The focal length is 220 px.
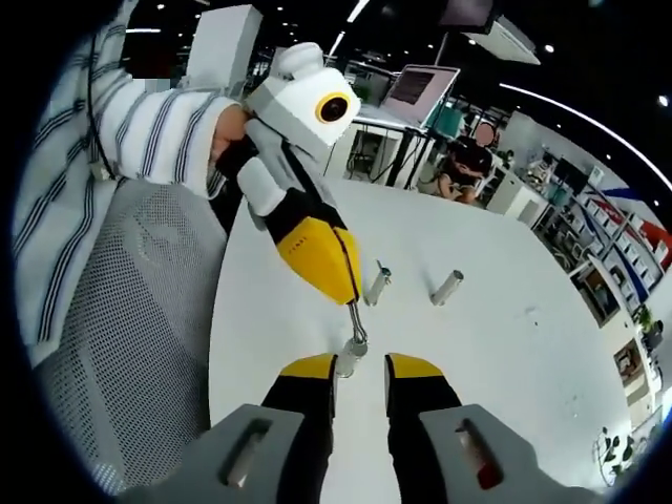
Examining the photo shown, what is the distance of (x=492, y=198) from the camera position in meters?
2.950

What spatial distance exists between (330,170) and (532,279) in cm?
186.7

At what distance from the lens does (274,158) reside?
11.7cm

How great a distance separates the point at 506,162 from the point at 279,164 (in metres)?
4.841

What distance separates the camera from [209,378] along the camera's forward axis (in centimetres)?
17.0

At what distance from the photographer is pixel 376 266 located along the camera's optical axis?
0.356 metres

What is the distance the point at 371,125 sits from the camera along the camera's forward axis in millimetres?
523

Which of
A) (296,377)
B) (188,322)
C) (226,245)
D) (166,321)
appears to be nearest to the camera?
(296,377)

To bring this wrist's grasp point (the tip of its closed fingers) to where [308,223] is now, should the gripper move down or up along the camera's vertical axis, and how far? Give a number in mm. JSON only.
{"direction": "up", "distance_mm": 78}

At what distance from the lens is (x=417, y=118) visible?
1.812 feet

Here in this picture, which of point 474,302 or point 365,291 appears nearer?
point 365,291

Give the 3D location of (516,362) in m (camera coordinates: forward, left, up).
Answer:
(0.267, -0.279, -0.178)

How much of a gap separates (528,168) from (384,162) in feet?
11.527

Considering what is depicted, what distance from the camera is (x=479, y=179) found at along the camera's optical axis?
1.914m

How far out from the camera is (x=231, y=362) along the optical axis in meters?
0.192

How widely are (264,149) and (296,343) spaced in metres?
0.199

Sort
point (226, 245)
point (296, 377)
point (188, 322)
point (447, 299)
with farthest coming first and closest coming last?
1. point (447, 299)
2. point (226, 245)
3. point (188, 322)
4. point (296, 377)

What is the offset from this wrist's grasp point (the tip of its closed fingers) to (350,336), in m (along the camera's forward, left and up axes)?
(0.129, 0.005, -0.033)

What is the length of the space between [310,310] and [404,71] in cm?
92.1

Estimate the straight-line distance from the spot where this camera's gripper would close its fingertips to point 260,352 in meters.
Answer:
0.139

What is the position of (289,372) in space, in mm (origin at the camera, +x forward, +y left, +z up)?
(89, 28, -52)

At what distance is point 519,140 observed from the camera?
369.6cm

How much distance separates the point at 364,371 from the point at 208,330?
7.96 inches

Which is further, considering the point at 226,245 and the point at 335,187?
the point at 335,187

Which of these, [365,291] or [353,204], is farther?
[353,204]

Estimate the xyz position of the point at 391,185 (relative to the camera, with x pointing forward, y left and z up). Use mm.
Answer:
(888, -169, 299)

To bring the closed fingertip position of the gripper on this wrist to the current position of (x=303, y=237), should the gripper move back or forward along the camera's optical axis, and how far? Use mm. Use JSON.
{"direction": "back", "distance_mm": 19}
